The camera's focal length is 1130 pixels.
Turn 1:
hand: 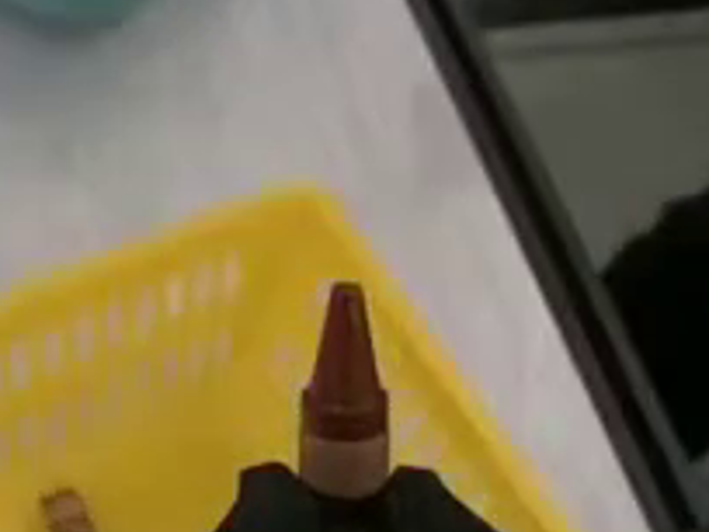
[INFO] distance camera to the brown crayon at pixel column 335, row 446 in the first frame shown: 95 millimeters
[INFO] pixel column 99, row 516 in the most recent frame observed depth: 245 millimeters
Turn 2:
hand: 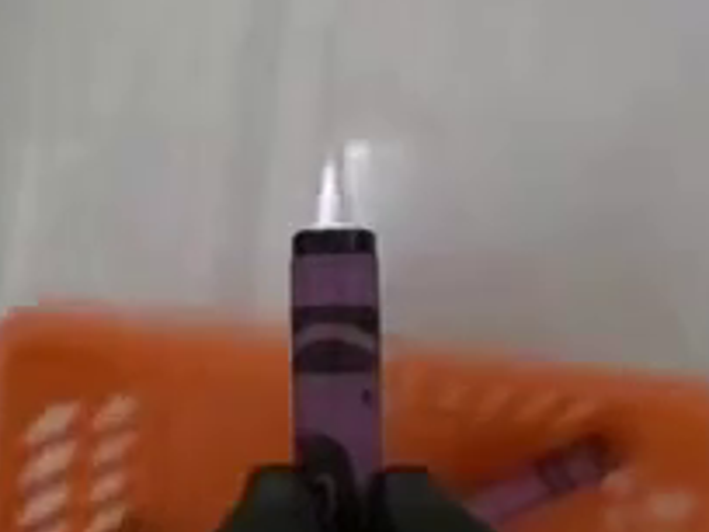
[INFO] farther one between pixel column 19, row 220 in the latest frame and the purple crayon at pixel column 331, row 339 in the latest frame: pixel column 19, row 220 in the latest frame
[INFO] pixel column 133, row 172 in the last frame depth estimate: 218 millimeters
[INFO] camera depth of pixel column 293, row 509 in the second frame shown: 94 millimeters
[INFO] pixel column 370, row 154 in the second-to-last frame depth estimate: 336 millimeters
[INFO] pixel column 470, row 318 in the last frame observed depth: 209 millimeters
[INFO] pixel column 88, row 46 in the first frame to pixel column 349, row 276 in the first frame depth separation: 86 millimeters
